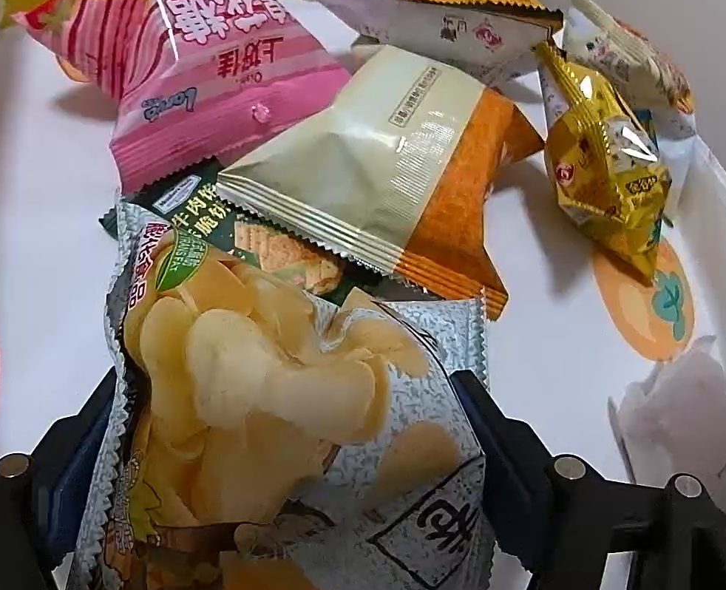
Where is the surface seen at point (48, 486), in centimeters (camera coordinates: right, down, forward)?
(-5.4, 3.6, 6.1)

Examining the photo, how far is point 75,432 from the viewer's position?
0.075 m

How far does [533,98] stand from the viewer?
0.934 ft

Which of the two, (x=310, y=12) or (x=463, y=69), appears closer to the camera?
(x=463, y=69)

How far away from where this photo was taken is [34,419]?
119 mm

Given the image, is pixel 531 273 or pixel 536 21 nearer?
pixel 536 21

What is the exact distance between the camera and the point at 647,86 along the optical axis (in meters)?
0.190

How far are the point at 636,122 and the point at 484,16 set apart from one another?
85mm

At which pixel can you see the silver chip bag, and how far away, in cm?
(279, 432), 7.3 cm

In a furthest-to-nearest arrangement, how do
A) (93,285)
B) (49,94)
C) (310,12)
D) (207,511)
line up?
(310,12), (49,94), (93,285), (207,511)

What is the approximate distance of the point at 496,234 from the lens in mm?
217

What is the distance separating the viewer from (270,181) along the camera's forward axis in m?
0.143

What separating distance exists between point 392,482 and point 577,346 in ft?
0.501

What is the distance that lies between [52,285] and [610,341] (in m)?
0.249

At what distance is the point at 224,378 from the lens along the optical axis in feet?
0.238

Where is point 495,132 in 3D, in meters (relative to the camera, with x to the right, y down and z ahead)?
(0.049, -0.057, 0.152)

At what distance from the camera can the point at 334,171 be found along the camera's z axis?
0.457 feet

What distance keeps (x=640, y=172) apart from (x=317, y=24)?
209mm
